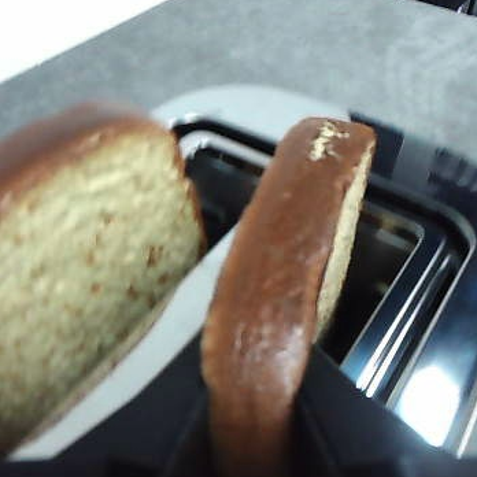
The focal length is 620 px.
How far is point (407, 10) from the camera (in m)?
0.793
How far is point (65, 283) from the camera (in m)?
0.169
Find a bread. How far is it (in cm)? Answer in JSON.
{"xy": [280, 296], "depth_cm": 9.2}
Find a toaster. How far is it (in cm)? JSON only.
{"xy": [474, 296], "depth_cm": 18.6}
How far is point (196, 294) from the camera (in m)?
0.191
